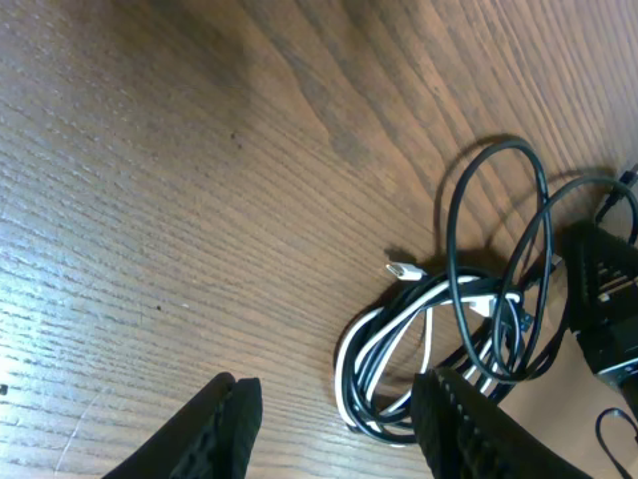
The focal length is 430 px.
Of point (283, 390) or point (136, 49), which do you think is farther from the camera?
point (283, 390)

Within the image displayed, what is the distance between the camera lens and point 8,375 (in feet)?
0.480

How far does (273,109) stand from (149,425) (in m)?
0.140

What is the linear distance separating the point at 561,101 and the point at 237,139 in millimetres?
190

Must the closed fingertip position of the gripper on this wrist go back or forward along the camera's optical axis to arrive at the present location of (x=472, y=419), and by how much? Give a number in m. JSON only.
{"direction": "back", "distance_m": 0.026}

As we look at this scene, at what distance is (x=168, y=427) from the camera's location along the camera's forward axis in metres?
0.067

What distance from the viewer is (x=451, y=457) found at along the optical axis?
0.080m

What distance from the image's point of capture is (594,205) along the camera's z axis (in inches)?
11.98

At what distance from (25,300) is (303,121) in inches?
4.38

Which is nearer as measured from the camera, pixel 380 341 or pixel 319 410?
pixel 380 341

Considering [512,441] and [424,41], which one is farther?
[424,41]

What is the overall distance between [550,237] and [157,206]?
0.798ft

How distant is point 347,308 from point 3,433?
0.145 meters

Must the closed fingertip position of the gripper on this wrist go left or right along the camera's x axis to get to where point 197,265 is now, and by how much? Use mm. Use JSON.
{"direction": "left", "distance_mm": 48}

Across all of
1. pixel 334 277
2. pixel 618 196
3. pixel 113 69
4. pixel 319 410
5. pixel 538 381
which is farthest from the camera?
pixel 538 381

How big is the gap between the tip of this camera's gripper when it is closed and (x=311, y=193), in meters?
0.098

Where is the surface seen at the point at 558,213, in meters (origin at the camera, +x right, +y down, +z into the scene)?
(0.161, -0.017, 0.284)

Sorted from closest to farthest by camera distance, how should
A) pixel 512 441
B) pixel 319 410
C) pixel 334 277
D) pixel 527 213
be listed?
pixel 512 441 < pixel 334 277 < pixel 319 410 < pixel 527 213

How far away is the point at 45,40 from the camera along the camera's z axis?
11.6 cm

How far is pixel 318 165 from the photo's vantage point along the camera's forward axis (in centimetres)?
17.4

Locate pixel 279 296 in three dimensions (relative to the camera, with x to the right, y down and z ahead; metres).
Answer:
(-0.017, 0.025, 0.192)

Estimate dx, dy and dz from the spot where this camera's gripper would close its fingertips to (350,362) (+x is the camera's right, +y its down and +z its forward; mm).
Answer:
(14, 28, 123)

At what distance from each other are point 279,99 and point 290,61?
1.3 cm

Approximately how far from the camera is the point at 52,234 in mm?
136

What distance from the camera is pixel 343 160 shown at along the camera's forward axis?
0.179m

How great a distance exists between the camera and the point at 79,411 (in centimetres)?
16.5

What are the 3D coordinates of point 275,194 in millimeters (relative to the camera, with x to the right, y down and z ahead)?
(-17, -17, 170)
